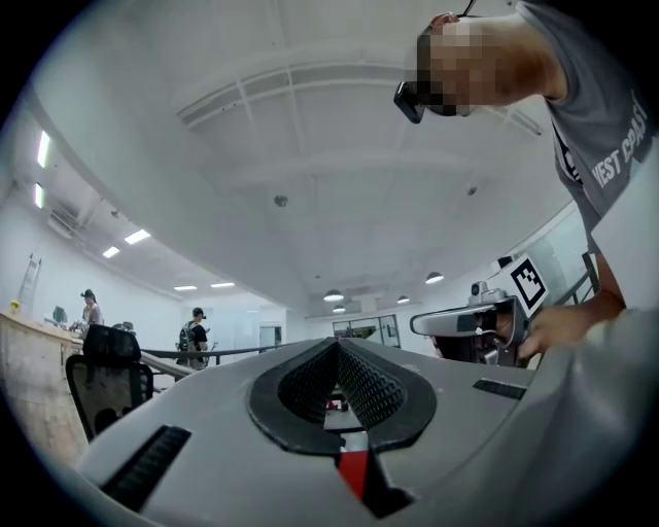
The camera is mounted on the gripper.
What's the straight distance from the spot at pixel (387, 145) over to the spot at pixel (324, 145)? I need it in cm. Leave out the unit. 100.6
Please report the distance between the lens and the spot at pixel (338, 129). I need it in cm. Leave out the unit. 182.5
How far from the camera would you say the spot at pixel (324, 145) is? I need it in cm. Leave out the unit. 205.1
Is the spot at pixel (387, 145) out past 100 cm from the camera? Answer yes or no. yes
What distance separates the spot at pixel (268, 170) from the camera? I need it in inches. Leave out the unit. 89.7
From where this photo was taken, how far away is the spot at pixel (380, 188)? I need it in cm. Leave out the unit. 295.1
